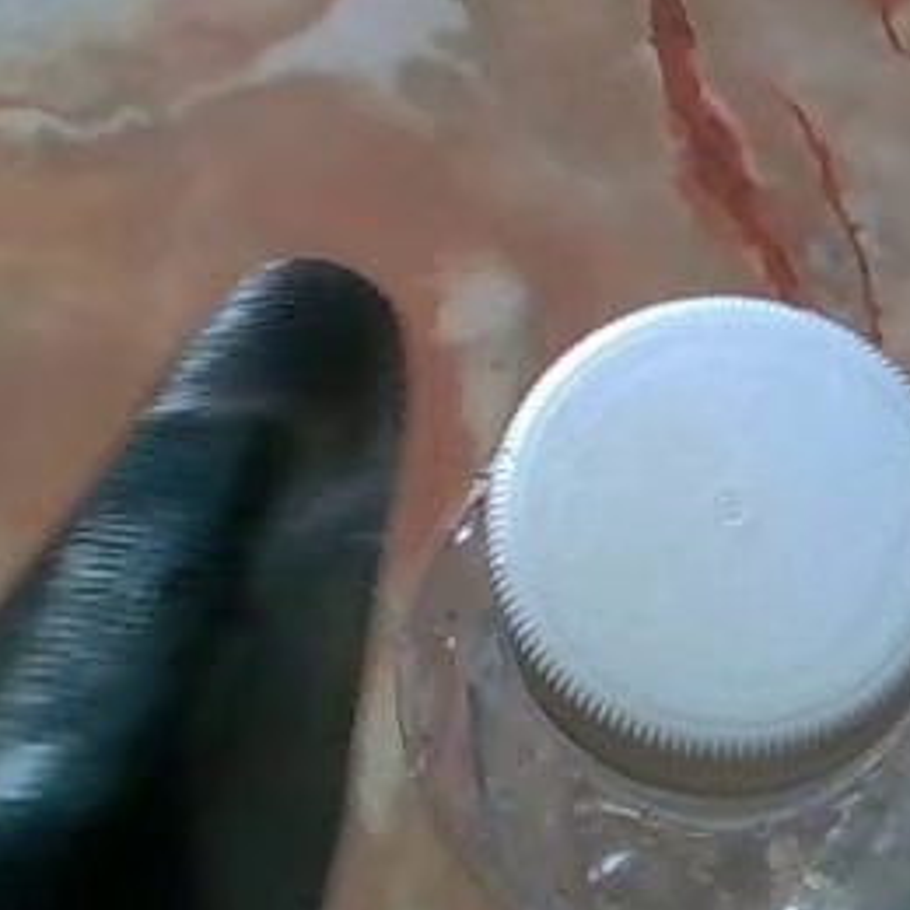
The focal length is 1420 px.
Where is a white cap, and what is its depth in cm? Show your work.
Location: (722, 484)
Endpoints: (728, 299), (728, 789)
Size in pixels = 789 - 299 = 490 px
True size: about 2.8 cm
Depth = focal length * true size / size in pixels = 1420 * 2.8 / 490 = 8.1 cm
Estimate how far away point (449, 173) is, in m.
0.246
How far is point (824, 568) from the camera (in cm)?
7.8
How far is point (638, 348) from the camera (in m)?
0.085
